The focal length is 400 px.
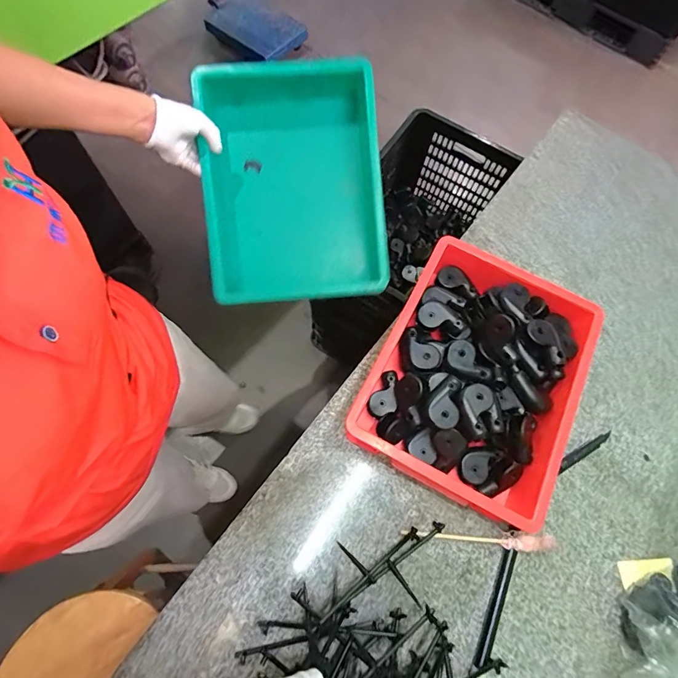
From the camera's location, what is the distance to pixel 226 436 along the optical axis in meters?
1.29

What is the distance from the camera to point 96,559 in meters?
1.25

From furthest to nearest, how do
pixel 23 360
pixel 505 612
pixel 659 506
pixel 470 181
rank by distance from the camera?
pixel 470 181, pixel 659 506, pixel 505 612, pixel 23 360

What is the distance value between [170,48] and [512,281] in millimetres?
1887

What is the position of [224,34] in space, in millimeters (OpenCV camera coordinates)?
(-519, -1379, 1821)

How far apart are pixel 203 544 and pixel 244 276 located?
0.91 m

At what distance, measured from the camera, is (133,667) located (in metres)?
0.46

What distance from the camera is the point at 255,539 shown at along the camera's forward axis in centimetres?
52.6

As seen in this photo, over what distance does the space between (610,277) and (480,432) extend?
1.343 feet

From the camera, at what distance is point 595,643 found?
505 millimetres

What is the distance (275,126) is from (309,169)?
0.09m

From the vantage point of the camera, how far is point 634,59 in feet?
6.14

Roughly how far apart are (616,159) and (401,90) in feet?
5.22

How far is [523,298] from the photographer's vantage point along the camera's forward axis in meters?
0.60

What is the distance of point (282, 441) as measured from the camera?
129.3 centimetres

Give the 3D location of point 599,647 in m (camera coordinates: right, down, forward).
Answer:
(0.326, 0.386, 0.504)

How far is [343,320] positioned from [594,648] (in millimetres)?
831

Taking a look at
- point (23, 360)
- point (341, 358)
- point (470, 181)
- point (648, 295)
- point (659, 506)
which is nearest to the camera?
point (23, 360)

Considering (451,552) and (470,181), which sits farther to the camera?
(470,181)

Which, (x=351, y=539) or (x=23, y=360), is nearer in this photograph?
(x=23, y=360)

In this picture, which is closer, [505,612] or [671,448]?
[505,612]

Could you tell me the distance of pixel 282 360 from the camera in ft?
4.54

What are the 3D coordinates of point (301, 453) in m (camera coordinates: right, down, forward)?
(-0.053, 0.163, 0.571)
